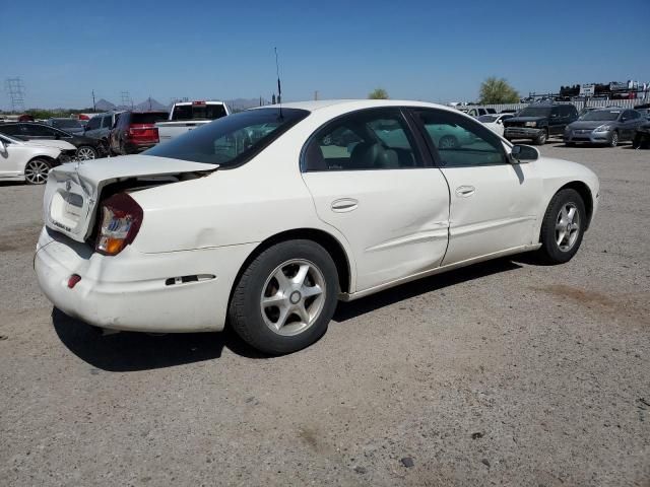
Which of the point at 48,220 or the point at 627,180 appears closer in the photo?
the point at 48,220

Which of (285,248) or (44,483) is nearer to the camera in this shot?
(44,483)

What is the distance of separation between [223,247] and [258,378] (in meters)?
0.78

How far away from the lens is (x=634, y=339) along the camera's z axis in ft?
11.2

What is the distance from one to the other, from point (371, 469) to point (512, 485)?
57cm

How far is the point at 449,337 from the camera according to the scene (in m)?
3.48

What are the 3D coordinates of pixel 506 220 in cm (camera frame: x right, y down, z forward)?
(146, -18, 430)

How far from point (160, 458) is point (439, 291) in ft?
8.66

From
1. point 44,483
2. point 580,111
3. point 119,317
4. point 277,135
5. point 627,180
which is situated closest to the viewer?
point 44,483

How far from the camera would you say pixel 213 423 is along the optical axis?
2.58 metres

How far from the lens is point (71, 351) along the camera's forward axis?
3.35 m

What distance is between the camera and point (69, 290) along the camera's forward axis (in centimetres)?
283

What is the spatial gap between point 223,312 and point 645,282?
3586 mm

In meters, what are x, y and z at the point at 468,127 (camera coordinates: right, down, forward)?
(1.14, -0.93, 4.25)

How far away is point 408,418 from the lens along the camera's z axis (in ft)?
8.54

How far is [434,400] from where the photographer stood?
2.76 m

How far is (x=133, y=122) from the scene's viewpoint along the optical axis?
15.3 m

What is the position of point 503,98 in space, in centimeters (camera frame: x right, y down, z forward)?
(2614, -2123, 7819)

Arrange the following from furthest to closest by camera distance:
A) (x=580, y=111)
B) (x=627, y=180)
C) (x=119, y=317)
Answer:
(x=580, y=111) → (x=627, y=180) → (x=119, y=317)

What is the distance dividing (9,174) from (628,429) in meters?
12.8

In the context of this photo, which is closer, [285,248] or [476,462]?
[476,462]

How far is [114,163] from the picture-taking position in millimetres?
3154

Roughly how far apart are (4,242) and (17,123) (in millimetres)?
10771
